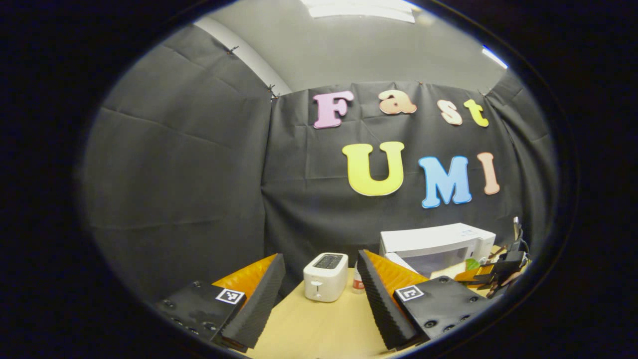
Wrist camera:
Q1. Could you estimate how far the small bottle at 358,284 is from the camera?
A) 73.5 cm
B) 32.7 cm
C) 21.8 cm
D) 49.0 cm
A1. D

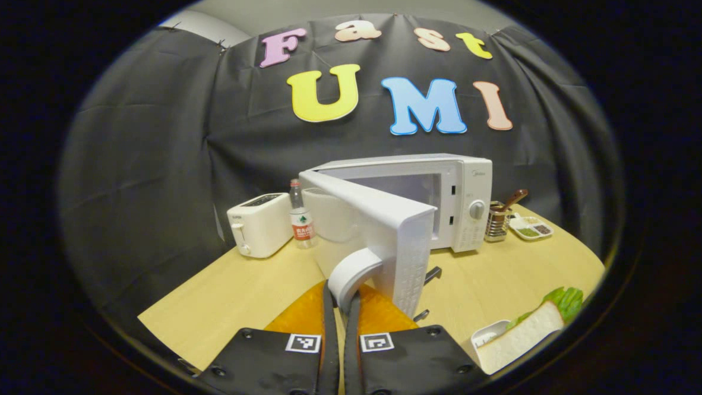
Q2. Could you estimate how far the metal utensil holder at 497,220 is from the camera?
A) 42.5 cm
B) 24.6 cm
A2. A

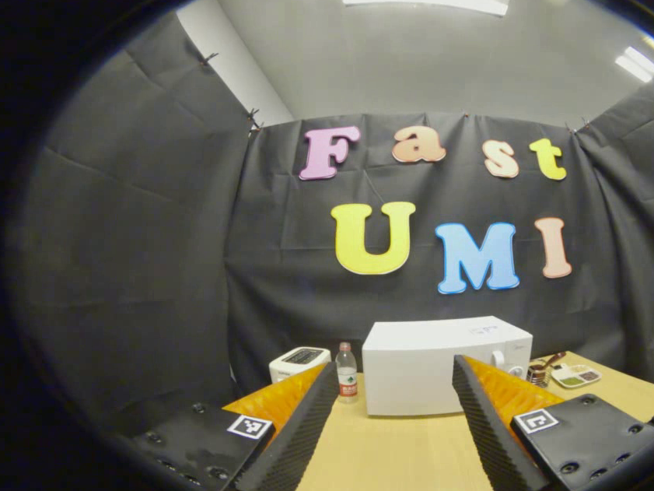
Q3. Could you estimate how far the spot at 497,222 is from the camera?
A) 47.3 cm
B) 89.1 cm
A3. B

